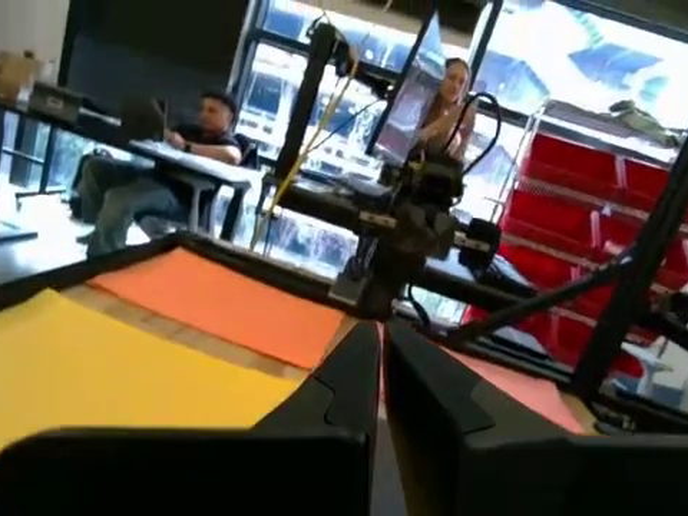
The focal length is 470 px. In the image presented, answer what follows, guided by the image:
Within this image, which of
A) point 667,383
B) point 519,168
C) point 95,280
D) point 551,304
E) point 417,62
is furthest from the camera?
point 519,168

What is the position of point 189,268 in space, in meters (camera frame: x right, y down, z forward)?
(-0.254, 0.018, 0.760)

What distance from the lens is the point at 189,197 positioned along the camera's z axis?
2.431 m

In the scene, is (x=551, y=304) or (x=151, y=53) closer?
(x=551, y=304)

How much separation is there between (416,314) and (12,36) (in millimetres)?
3588

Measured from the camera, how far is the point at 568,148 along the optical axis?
117.62 inches

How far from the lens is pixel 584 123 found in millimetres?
3060

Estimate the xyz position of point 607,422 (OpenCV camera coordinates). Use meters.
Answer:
(0.407, 0.254, 0.715)

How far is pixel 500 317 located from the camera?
2.534 ft

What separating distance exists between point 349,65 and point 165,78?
2.422 metres

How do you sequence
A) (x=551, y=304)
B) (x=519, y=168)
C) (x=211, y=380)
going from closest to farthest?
(x=211, y=380) → (x=551, y=304) → (x=519, y=168)

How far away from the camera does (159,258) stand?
29.83 inches

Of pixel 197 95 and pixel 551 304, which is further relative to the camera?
pixel 197 95

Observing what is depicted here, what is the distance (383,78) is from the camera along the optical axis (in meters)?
1.359

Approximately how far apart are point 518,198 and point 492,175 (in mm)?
349

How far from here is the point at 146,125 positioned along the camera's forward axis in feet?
7.407

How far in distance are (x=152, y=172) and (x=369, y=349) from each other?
2.662 m

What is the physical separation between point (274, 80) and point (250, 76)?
0.175 metres

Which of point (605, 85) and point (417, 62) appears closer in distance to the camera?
point (417, 62)

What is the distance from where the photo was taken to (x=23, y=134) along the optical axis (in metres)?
3.207

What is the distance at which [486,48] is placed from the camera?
10.435ft

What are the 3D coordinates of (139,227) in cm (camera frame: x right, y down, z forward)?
(-110.1, -16.6, 248.2)

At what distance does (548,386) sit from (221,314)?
0.535 metres
